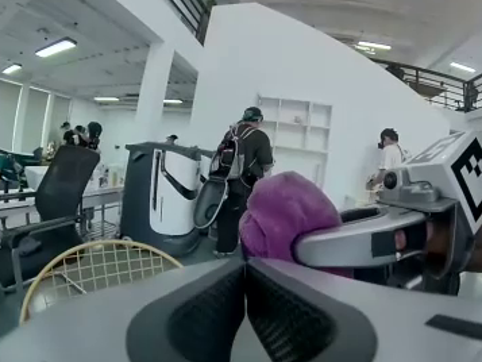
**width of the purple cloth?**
roughly 5cm

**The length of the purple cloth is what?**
roughly 8cm

